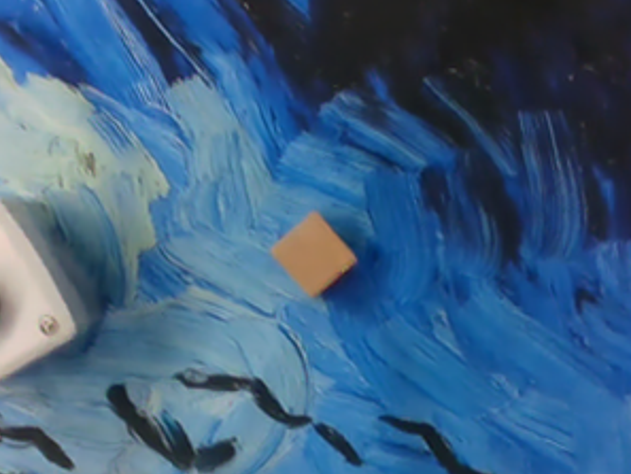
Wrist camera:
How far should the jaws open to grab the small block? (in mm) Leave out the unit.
29

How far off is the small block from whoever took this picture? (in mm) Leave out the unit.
447

